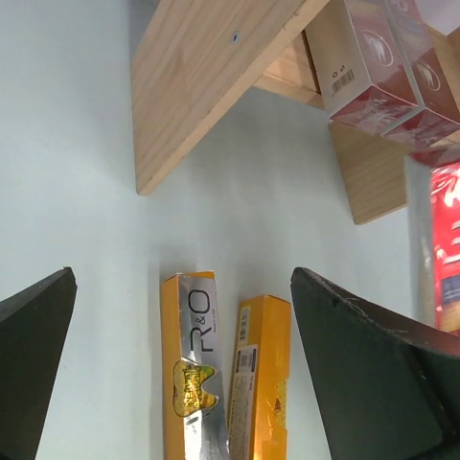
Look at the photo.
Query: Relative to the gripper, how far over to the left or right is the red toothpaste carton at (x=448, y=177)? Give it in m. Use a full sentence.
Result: Relative to the jaws, the side-to-side position of the red toothpaste carton at (x=448, y=177) is 0.167 m right.
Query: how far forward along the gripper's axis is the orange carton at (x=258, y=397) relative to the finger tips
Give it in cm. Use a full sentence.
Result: Depth-wise, along the approach, the orange carton at (x=258, y=397) lies in front of the fingers by 2.8 cm.
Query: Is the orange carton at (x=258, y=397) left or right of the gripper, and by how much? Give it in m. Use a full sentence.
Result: The left/right displacement of the orange carton at (x=258, y=397) relative to the tool tip is 0.073 m right.
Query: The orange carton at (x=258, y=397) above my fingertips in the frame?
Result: No.
